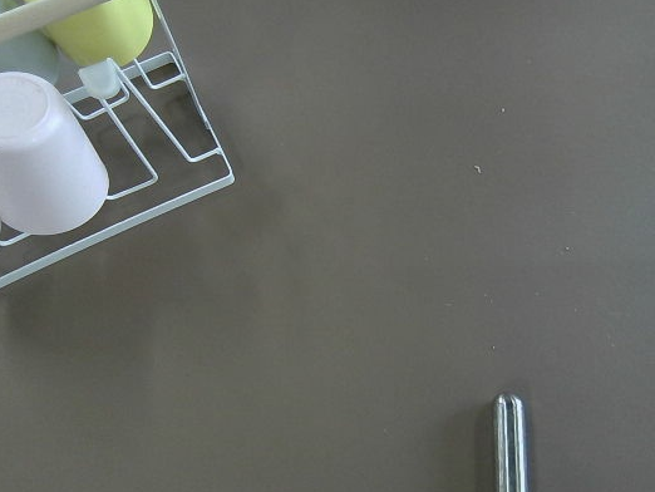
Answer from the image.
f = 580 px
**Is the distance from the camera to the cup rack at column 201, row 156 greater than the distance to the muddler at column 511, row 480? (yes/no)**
yes

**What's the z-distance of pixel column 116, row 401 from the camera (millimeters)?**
It's roughly 447mm from the lens.

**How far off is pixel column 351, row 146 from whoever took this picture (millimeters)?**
Approximately 511mm.

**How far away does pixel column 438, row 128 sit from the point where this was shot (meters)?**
Maybe 0.517m.

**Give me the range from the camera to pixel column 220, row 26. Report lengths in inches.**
It's about 21.5in away.

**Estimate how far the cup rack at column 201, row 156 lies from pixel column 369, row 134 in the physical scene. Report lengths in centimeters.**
About 14.5cm apart.

